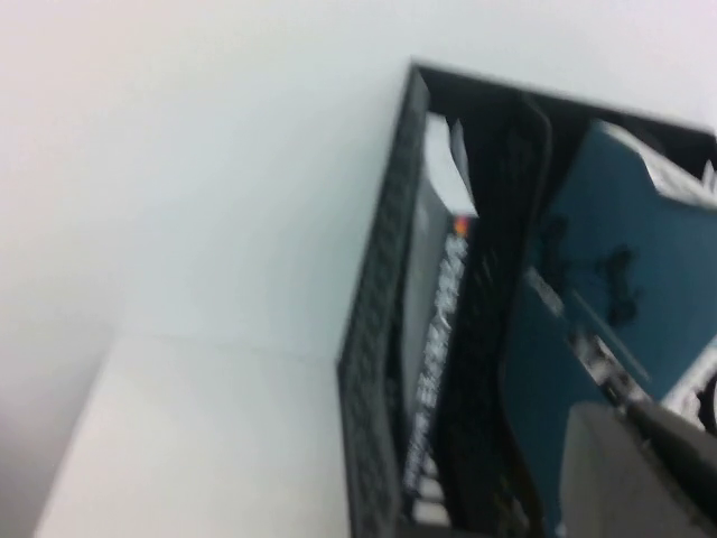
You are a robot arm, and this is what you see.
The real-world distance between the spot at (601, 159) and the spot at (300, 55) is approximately 23 cm.
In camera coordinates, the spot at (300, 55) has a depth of 49 cm.
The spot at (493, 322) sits 52 cm from the camera.
